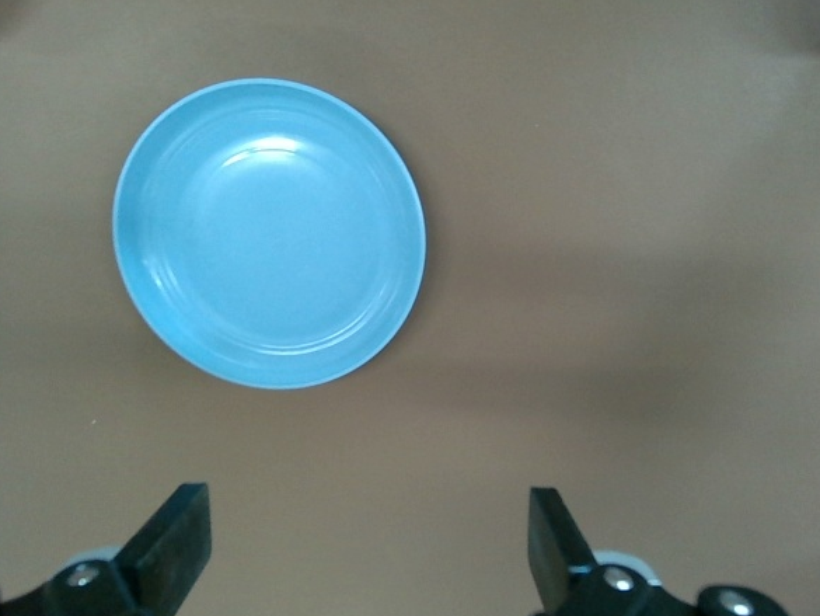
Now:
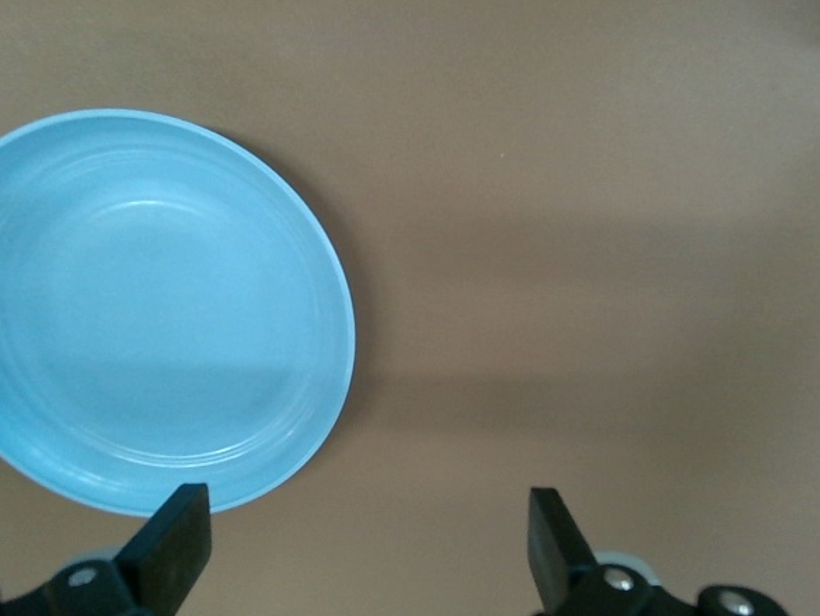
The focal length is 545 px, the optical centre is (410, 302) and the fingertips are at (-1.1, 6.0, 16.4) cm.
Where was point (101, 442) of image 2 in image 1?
[223, 333]
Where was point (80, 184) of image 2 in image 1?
[227, 136]
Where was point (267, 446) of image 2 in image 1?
[345, 342]
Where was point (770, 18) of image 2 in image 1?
[736, 31]
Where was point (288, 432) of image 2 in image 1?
[363, 329]
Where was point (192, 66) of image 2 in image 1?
[316, 51]
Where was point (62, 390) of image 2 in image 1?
[199, 291]
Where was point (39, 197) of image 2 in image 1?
[198, 144]
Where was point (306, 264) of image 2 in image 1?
[393, 202]
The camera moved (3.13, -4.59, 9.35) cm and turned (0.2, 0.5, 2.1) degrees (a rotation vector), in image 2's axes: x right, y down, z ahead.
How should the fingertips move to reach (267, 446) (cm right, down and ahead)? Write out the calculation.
In image 1: (345, 342)
Lens distortion: small
With the camera's turn undone = (345, 342) rotated by (-0.2, -0.5, -2.1) degrees = (342, 346)
Parallax in y = 346 - 446 = -100 px
Pixels from centre = 346 - 302 = 44 px
Depth = (focal length * move down - pixels from centre * move ahead) / parallax = (545 * (-4.59) - 44 * 9.35) / (-100) = (-2501.55 - 411.4) / (-100) = -2912.95 / (-100) = 29.1 cm
Right of the camera = (x - centre x) * depth / focal length = (267 - 410) * 29.1 / 545 = -7.6 cm
Down from the camera = (y - centre y) * depth / focal length = (446 - 302) * 29.1 / 545 = 7.7 cm
Offset = (right, down, depth) - fingertips = (-7.6, 7.7, 29.1) - (-1.1, 6.0, 16.4) = (-6.5, 1.7, 12.7) cm
Is that point where the fingertips would close? no
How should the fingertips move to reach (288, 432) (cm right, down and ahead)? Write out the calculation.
In image 1: (363, 329)
Lens distortion: small
With the camera's turn undone = (363, 329) rotated by (-0.2, -0.5, -2.1) degrees = (359, 333)
Parallax in y = 333 - 432 = -99 px
Pixels from centre = 333 - 302 = 31 px
Depth = (focal length * move down - pixels from centre * move ahead) / parallax = (545 * (-4.59) - 31 * 9.35) / (-99) = (-2501.55 - 289.85) / (-99) = -2791.4 / (-99) = 28.2 cm
Right of the camera = (x - centre x) * depth / focal length = (288 - 410) * 28.2 / 545 = -6.3 cm
Down from the camera = (y - centre y) * depth / focal length = (432 - 302) * 28.2 / 545 = 6.7 cm
Offset = (right, down, depth) - fingertips = (-6.3, 6.7, 28.2) - (-1.1, 6.0, 16.4) = (-5.2, 0.7, 11.8) cm
Is that point where the fingertips would close? no
